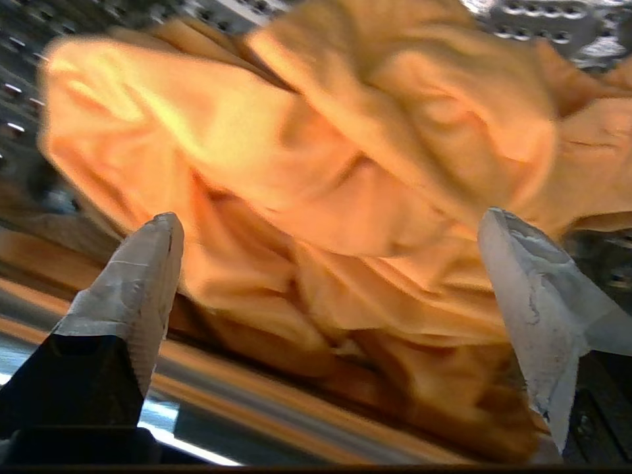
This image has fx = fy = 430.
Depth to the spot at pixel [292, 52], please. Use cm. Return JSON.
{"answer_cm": 14.8}
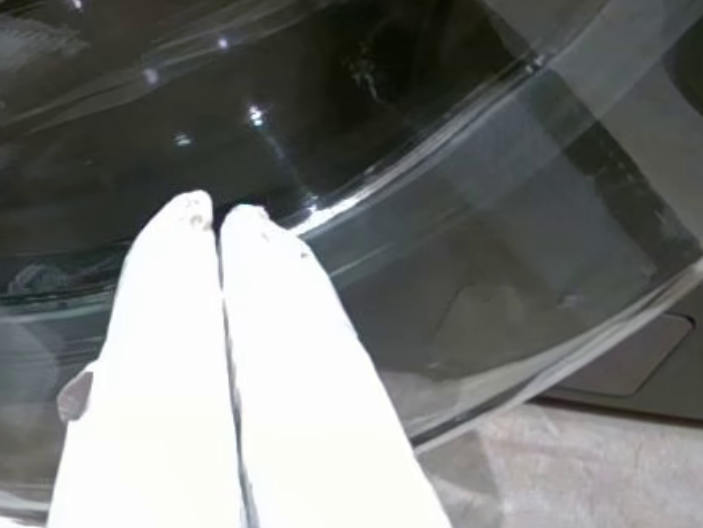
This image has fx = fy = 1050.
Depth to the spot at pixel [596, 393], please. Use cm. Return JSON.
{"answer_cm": 89.8}
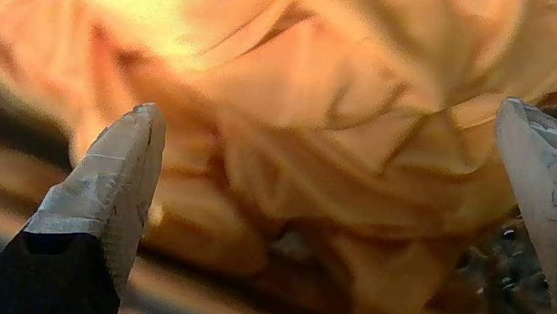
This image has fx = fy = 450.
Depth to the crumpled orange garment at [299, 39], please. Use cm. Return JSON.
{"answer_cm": 13.8}
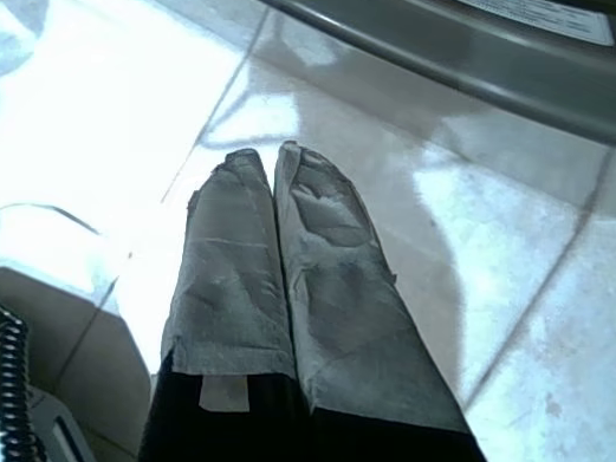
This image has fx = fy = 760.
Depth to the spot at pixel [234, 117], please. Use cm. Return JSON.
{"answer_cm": 72.3}
